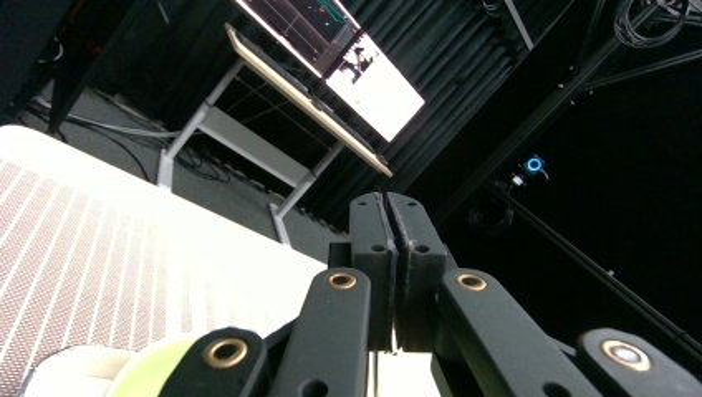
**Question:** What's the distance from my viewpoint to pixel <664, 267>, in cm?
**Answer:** 119.8 cm

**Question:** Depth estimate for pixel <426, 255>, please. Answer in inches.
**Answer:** 3.1 in

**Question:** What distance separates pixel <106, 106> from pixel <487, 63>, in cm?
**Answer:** 243.8 cm

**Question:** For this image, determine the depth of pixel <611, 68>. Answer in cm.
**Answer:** 161.2 cm

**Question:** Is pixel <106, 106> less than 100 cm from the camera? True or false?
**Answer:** False

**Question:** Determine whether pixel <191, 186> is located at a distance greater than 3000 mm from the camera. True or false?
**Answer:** False

